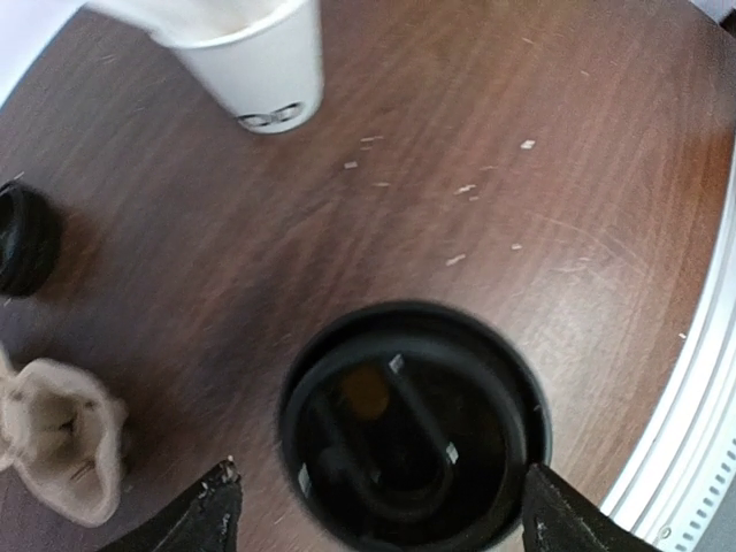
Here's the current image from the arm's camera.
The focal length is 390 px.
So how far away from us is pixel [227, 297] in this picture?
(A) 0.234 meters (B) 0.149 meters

A

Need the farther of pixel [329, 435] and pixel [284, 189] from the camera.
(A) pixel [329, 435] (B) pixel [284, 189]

B

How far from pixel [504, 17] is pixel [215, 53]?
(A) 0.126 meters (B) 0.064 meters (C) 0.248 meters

C

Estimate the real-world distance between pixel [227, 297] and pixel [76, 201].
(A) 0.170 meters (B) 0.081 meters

A

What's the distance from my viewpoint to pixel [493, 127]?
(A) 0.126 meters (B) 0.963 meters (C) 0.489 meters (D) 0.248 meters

D

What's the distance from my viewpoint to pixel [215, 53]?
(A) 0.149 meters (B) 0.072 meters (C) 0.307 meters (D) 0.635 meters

A

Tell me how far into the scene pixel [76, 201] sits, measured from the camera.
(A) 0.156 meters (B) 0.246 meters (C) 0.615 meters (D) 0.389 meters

B

